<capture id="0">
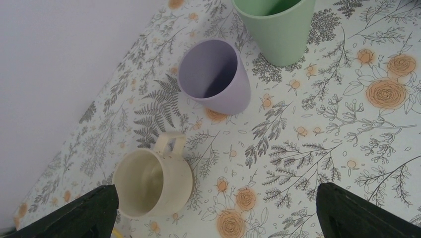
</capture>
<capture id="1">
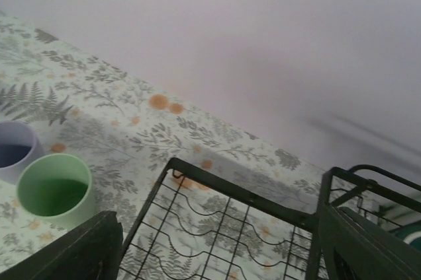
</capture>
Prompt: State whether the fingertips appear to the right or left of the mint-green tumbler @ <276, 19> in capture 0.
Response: left

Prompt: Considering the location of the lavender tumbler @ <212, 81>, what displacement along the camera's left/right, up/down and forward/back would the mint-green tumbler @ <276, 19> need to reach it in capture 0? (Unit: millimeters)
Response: 61mm to the left / 41mm down / 112mm forward

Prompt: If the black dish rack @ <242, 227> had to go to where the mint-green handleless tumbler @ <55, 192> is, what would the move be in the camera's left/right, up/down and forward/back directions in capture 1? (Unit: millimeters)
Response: 291mm to the left / 79mm up / 72mm back

